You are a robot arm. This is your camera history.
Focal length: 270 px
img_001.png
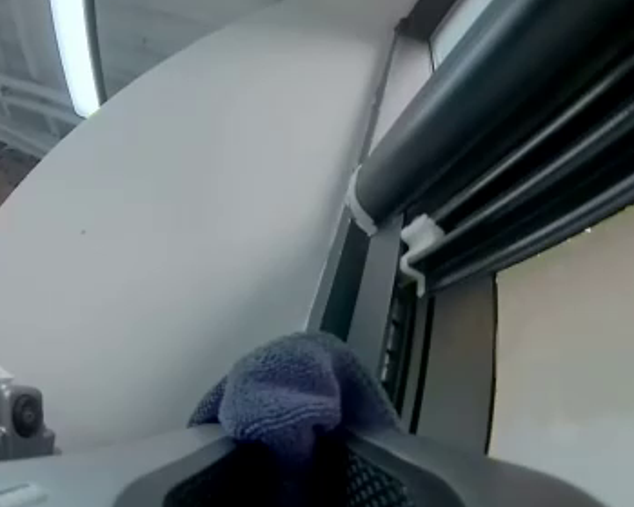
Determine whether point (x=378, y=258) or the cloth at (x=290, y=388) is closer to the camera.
cloth at (x=290, y=388)
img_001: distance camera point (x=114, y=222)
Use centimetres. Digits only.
18
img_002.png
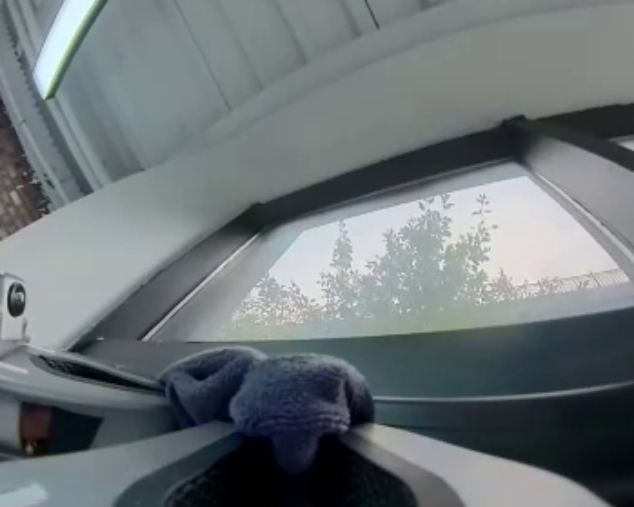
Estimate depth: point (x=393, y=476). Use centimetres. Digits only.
6
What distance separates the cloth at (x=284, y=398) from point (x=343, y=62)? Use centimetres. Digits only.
98
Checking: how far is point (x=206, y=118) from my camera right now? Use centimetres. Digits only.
130
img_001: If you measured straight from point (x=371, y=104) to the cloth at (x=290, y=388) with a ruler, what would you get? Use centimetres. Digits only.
44
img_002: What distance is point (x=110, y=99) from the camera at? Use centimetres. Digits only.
140
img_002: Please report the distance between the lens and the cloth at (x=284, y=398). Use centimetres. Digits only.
8
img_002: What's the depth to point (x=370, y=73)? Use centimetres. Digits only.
75
